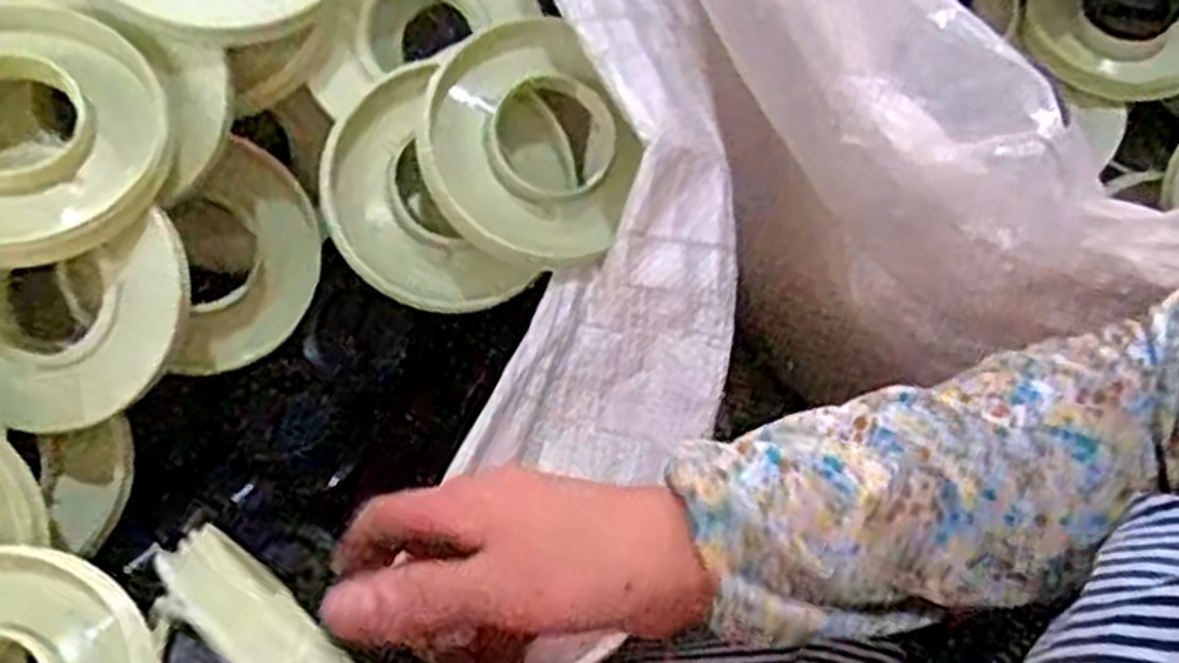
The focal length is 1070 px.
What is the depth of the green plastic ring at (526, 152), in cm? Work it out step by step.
Edge pixels: (537, 18), (537, 271)
True size ≈ 13.3 cm
Apparent size = 271 − 18 = 253 px
Depth = focal length × true size ÷ apparent size = 1070 × 13.3 ÷ 253 = 56.2 cm
